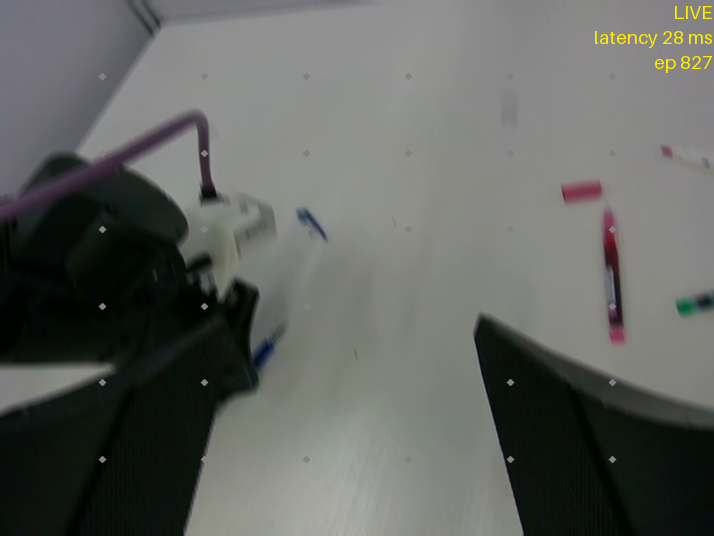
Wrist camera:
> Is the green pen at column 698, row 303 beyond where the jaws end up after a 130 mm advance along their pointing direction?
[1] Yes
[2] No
2
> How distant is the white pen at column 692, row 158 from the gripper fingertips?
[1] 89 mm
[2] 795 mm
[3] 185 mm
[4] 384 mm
4
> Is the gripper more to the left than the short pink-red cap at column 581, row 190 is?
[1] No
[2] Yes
2
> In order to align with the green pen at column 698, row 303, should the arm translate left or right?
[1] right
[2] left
1
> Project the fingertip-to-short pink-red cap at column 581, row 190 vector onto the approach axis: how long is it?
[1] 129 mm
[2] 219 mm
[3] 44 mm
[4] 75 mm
2
